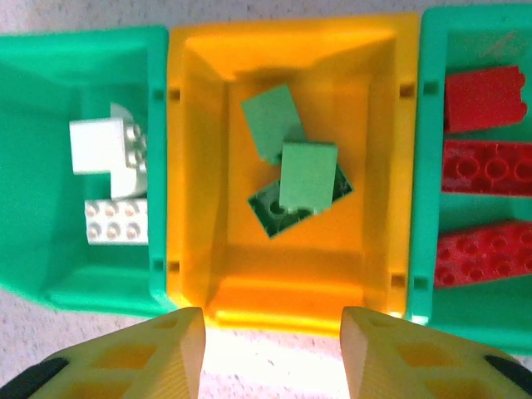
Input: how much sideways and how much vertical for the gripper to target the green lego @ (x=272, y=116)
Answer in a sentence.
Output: The move is 0.1 centimeters to the right and 3.1 centimeters up.
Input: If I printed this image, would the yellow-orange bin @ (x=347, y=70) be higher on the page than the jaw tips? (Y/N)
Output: Y.
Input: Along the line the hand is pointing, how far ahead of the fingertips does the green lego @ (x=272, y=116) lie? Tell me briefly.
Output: The green lego @ (x=272, y=116): 13.7 centimeters.
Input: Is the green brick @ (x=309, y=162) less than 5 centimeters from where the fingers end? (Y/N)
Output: N
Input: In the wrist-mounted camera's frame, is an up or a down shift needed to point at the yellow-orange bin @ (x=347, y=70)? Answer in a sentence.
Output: Move up in the image.
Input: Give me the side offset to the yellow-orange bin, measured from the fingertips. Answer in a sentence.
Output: My estimate is 4.6 centimeters to the right.
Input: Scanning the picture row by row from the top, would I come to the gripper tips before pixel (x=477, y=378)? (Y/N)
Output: Y.
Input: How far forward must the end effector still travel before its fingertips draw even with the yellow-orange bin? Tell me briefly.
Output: Approx. 14.2 centimeters.
